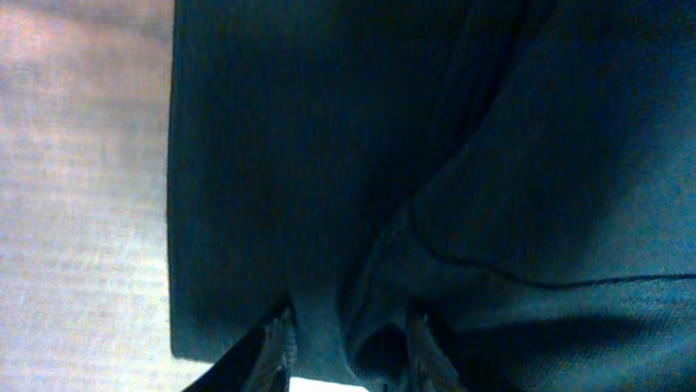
the point at (x=424, y=195) observed depth: 7.9cm
direct distance the point at (x=30, y=17)–the point at (x=190, y=229): 5.5cm
the point at (x=469, y=33) range from camera: 6.9cm
the point at (x=588, y=84) camera distance: 6.9cm
